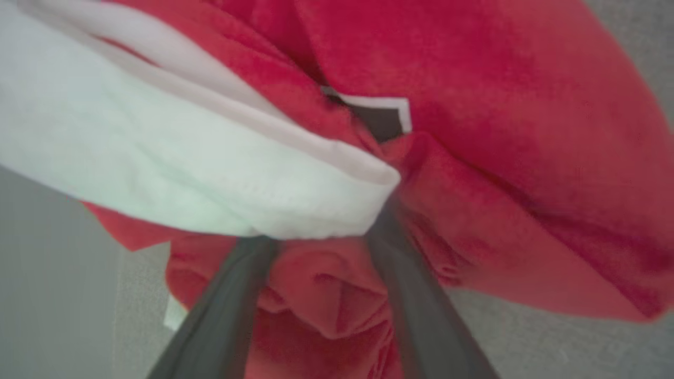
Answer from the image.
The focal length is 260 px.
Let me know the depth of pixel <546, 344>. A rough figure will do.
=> The camera is 0.09 m from pixel <546, 344>.
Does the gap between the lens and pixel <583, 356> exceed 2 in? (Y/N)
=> Y.
